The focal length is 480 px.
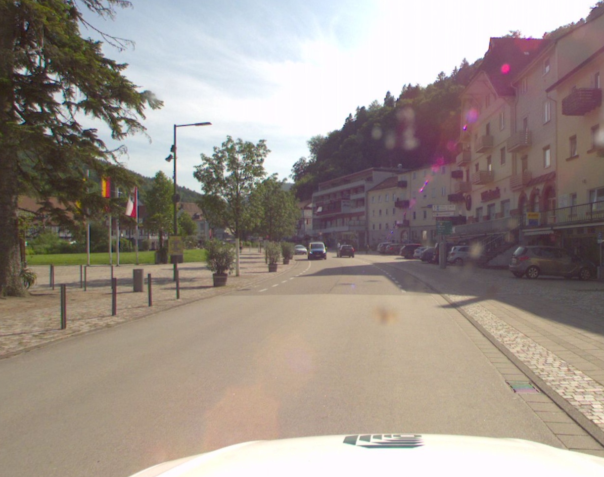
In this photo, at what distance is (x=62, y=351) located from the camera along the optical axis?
8209mm

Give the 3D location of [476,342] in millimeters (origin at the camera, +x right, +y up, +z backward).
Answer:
(2932, -1718, -7619)

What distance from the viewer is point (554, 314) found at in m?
10.1

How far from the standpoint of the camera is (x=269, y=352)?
287 inches

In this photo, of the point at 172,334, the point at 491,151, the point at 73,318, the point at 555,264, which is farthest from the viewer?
the point at 491,151

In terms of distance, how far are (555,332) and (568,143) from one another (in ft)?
85.7

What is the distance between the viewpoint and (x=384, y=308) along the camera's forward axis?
39.4 feet

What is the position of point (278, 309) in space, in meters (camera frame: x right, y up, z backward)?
(-0.50, -1.77, -12.27)

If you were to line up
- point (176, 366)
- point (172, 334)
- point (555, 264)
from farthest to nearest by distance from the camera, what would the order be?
point (555, 264) > point (172, 334) > point (176, 366)

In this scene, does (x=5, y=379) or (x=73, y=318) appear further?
(x=73, y=318)

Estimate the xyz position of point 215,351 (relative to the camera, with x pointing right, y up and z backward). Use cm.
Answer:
(-124, -168, -746)

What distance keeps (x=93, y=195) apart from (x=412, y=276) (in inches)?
575

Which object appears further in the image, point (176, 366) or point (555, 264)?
point (555, 264)

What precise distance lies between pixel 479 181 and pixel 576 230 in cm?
1914

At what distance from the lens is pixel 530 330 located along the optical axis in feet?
27.4

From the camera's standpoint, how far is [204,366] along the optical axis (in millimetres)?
6460

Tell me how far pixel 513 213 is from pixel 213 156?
26.7 m

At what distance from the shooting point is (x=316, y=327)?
9.43 meters

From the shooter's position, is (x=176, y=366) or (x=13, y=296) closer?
(x=176, y=366)

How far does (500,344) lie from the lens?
7444mm

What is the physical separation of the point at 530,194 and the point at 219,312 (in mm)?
31485

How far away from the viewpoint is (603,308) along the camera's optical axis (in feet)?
34.2

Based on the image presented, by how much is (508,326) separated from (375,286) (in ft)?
30.8
